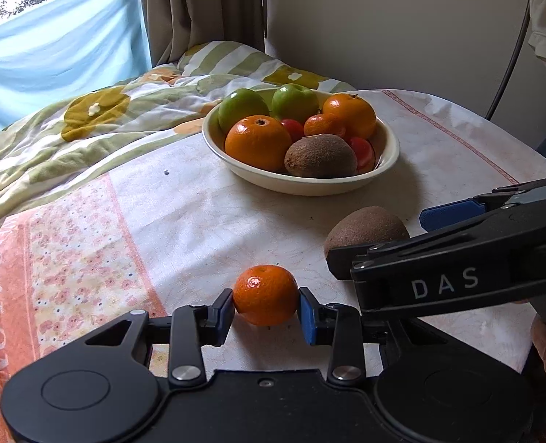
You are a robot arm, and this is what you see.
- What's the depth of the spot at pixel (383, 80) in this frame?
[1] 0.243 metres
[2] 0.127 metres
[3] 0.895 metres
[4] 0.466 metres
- [3] 0.895 metres
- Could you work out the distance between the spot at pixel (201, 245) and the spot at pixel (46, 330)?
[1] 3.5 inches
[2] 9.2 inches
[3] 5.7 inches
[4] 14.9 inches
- [3] 5.7 inches
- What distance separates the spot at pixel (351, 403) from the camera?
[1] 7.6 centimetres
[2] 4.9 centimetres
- [2] 4.9 centimetres
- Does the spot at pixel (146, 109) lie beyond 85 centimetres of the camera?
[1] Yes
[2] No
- [2] No
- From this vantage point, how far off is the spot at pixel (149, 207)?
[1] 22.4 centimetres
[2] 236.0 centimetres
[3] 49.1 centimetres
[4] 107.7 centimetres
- [1] 22.4 centimetres
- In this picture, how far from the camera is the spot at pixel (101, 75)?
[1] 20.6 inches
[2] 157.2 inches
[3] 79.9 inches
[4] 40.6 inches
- [4] 40.6 inches
